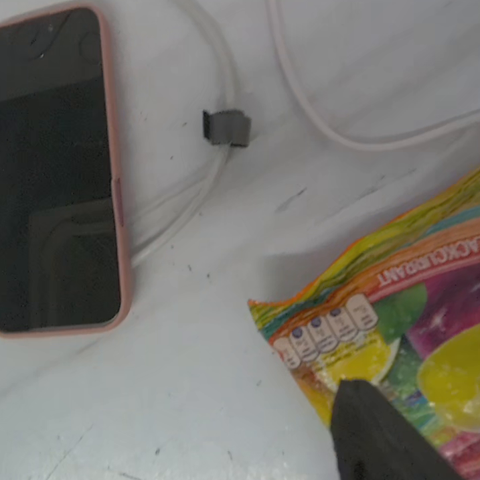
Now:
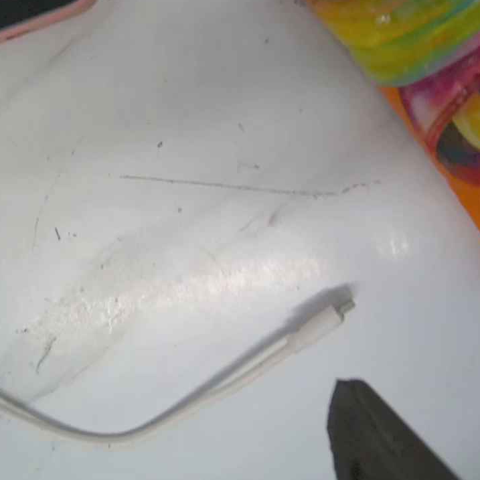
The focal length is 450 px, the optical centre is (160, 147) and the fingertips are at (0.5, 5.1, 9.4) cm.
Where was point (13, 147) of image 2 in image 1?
[29, 419]
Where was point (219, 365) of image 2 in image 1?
out of view
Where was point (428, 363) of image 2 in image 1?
out of view
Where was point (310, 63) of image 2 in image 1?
[294, 418]
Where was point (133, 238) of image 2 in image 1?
out of view
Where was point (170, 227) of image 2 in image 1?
out of view
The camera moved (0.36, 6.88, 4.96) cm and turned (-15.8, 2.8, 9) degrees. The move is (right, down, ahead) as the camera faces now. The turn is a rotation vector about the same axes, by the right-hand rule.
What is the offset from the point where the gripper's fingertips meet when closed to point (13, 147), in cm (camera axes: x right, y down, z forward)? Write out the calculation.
Match in image 1: (29, 419)
Lens distortion: small, but non-square pixels can throw off triangulation
Depth: about 19.2 cm
Right of the camera = (x - centre x) * depth / focal length = (13 - 160) * 19.2 / 450 = -6.3 cm
Down from the camera = (y - centre y) * depth / focal length = (147 - 147) * 19.2 / 450 = 0.0 cm
From the fingertips = (right, down, depth) - fingertips = (-6.3, 0.0, 19.2) - (0.5, 5.1, 9.4) = (-6.8, -5.1, 9.8) cm
If I closed now, would that point be between the fingertips? no
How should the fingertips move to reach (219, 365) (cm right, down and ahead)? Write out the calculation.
Match in image 1: out of view, so can't triangulate
Depth: about 19.0 cm
Right of the camera: about 2.5 cm
Down from the camera: about 8.6 cm
From the fingertips = (right, down, depth) - fingertips = (2.5, 8.6, 19.0) - (0.5, 5.1, 9.4) = (2.0, 3.5, 9.6) cm
If I closed now, would that point be between the fingertips? no
